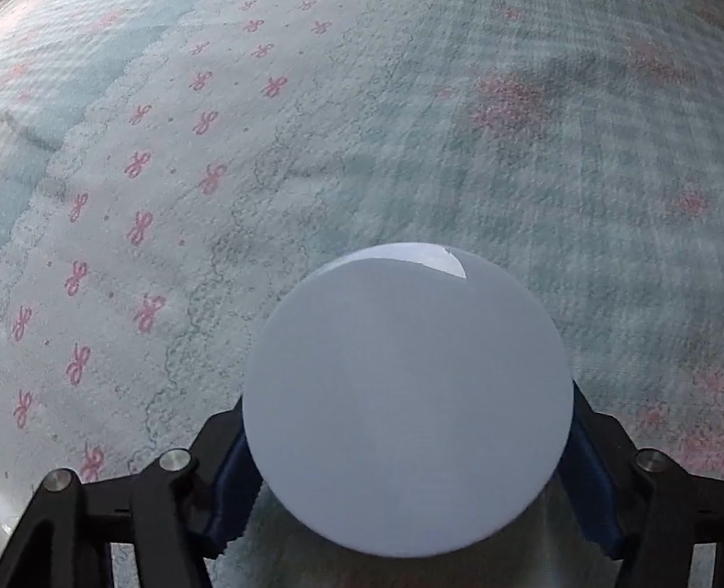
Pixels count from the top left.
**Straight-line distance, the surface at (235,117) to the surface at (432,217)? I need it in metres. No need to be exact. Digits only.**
0.11

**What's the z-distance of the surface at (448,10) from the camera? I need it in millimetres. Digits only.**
215

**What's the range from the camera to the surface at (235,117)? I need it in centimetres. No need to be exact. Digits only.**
18

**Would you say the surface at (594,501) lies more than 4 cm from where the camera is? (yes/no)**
Yes

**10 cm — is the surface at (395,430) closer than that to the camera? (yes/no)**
Yes

